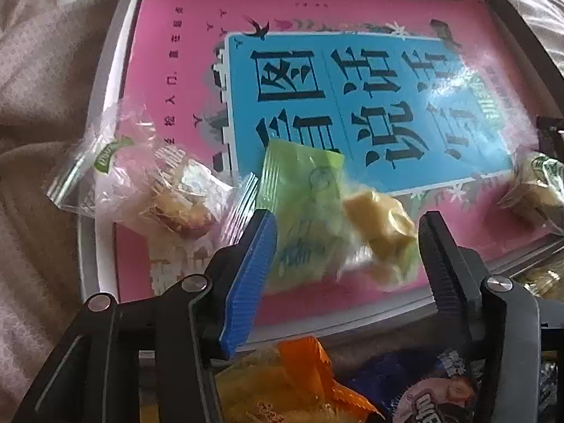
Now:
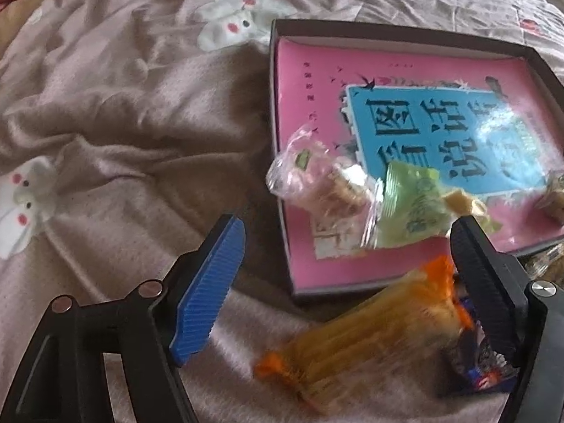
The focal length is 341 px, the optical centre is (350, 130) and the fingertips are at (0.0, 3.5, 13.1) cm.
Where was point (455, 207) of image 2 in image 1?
[359, 222]
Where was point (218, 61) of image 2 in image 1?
[68, 18]
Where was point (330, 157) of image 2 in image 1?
[156, 147]
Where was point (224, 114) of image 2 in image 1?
[54, 87]
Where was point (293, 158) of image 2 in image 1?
[98, 150]
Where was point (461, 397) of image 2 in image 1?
out of view
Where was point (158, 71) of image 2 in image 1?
[0, 40]
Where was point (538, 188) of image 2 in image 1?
[502, 174]
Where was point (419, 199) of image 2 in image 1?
[307, 205]
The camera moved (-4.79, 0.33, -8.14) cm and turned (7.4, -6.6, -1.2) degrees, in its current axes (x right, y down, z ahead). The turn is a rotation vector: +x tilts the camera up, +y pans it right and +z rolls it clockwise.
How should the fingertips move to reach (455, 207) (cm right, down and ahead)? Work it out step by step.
In image 1: (359, 222)
Lens distortion: small
With the camera's turn undone = (359, 222) rotated by (-7.4, 6.6, 1.2) degrees = (397, 273)
Disparity in y = 273 − 207 = 66 px
Pixels from centre = 273 − 130 = 143 px
Depth = (focal length × move down − pixels from centre × move ahead) / disparity = (341 × 0.33 − 143 × (-8.14)) / 66 = (112.53 − (-1164.02)) / 66 = 1276.55 / 66 = 19.3 cm
Right of the camera ≈ 6.2 cm
Down from the camera ≈ 4.6 cm
From the fingertips = (right, down, depth) − fingertips = (6.2, 4.6, 19.3) − (0.0, 3.5, 13.1) = (6.2, 1.1, 6.2) cm
Between the fingers? no
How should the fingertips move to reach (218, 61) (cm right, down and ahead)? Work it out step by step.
In image 1: (68, 18)
Lens distortion: too large to triangulate
Depth ≈ 25.1 cm
Right of the camera ≈ -10.5 cm
Down from the camera ≈ -5.4 cm
From the fingertips = (right, down, depth) − fingertips = (-10.5, -5.4, 25.1) − (0.0, 3.5, 13.1) = (-10.5, -8.9, 12.0) cm
Between the fingers? no
